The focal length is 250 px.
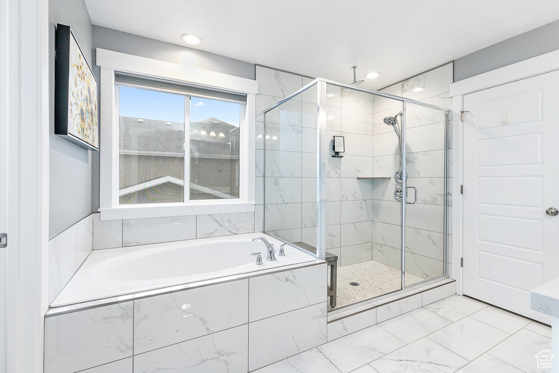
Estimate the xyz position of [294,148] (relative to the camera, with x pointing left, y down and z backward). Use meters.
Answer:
(-0.13, -0.34, -2.23)

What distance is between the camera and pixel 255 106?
8.73 feet

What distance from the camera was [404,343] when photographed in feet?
5.90

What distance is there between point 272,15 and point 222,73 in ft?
2.60

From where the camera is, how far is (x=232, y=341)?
4.87 ft

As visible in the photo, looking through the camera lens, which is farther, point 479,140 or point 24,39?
point 479,140

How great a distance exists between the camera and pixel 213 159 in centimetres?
257

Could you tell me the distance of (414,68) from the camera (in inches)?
109

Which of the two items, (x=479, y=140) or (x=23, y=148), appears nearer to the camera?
(x=23, y=148)

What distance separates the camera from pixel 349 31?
82.7 inches

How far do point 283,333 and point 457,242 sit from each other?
2.08 metres

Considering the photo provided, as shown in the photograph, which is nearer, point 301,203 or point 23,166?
point 23,166

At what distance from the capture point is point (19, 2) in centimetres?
101

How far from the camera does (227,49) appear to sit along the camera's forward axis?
2.39 meters

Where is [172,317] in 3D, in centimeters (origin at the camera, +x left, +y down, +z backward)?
(57, 70, -134)

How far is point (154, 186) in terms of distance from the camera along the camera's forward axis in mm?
2312

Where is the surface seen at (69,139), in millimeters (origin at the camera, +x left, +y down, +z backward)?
(1201, -268, -1427)

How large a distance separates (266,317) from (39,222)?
1269 mm

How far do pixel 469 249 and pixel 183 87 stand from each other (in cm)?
320

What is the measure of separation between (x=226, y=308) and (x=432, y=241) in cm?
224

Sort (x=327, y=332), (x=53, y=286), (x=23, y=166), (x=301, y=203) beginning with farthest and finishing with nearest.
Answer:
(x=301, y=203), (x=327, y=332), (x=53, y=286), (x=23, y=166)

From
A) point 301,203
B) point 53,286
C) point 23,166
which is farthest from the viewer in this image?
point 301,203

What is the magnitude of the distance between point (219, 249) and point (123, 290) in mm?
1004
